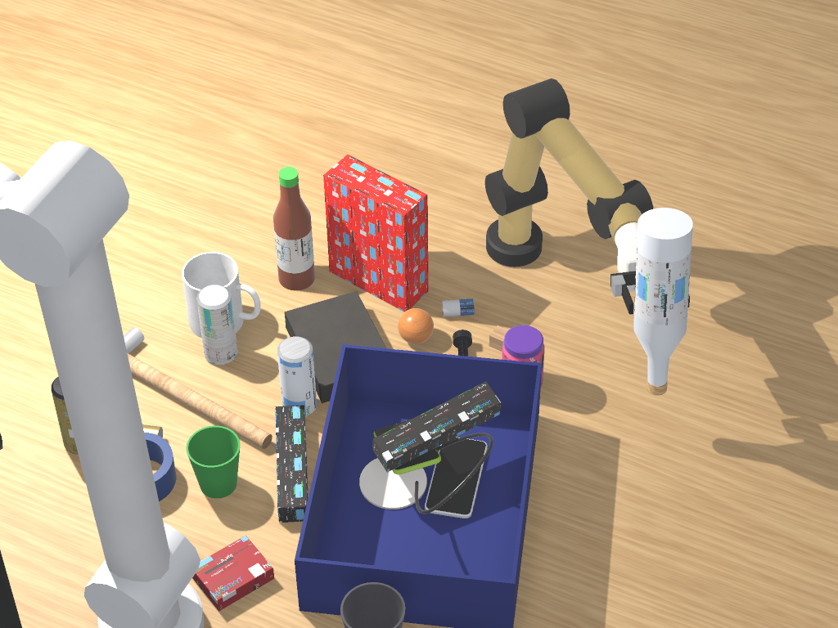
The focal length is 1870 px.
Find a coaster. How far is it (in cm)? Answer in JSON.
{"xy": [390, 486], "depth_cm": 276.4}
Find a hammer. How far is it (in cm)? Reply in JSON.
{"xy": [192, 396], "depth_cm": 286.5}
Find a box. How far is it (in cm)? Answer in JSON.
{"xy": [291, 463], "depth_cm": 276.0}
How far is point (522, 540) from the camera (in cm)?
264.4
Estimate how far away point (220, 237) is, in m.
3.140
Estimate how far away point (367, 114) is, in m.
3.353
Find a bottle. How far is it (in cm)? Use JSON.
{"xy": [293, 235], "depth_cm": 296.1}
